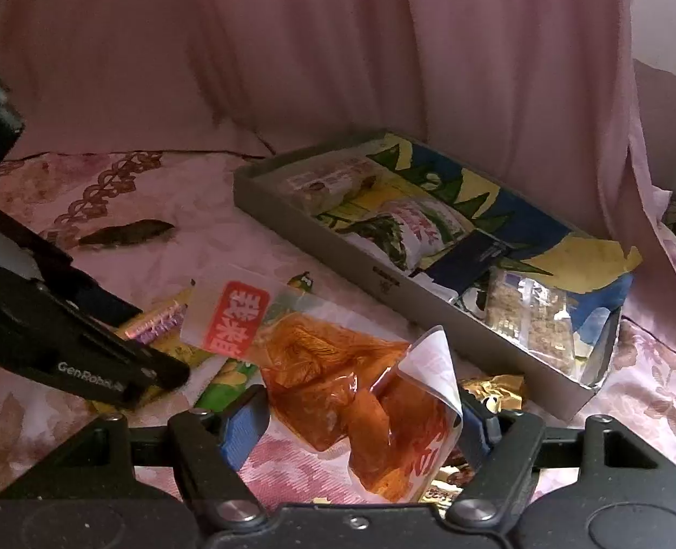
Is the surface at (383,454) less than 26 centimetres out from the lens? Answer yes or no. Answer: yes
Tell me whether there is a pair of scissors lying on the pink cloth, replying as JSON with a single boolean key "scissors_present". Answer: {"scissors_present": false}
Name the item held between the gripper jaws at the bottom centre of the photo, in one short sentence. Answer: It is a clear plastic packet with orange-brown food inside.
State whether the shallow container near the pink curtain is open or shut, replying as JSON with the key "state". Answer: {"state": "open"}
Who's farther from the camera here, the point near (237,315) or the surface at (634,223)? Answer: the surface at (634,223)
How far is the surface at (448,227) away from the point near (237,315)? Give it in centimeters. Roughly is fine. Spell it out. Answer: thirty centimetres
